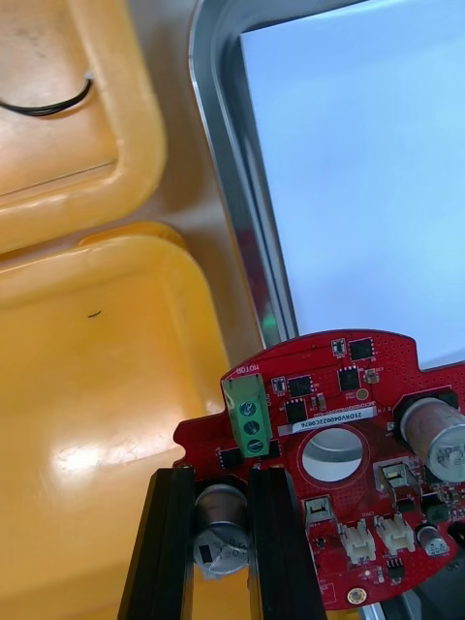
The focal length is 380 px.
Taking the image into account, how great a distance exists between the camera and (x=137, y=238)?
138 mm

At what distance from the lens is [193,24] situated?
0.145 meters

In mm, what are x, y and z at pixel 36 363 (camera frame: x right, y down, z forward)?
(-108, 37, 219)

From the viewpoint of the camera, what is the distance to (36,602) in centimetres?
28.7

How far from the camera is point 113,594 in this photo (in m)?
0.293

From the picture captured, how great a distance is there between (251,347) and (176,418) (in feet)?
0.219

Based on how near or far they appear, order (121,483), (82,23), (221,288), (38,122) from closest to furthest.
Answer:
(82,23), (38,122), (221,288), (121,483)

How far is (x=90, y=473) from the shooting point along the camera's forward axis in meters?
0.251

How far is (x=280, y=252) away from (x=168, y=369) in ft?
0.315

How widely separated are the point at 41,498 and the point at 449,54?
35.2cm

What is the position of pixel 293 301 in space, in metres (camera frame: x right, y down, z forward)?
(0.040, 0.001, 0.220)

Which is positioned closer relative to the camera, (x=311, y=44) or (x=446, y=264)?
(x=311, y=44)

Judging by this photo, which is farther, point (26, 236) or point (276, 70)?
point (276, 70)

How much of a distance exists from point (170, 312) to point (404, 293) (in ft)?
0.457

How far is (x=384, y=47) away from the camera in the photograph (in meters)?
0.180

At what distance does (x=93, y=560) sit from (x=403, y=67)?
37.0 cm

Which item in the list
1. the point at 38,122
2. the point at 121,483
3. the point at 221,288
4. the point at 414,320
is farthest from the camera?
the point at 121,483

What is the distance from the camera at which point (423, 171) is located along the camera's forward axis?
0.666ft

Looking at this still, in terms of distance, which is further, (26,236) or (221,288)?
(221,288)

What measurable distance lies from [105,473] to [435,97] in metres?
0.293

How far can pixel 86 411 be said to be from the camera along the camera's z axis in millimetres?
234

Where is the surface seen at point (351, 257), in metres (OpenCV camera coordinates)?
(0.072, -0.025, 0.216)

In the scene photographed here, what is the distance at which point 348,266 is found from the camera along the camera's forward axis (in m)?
0.217
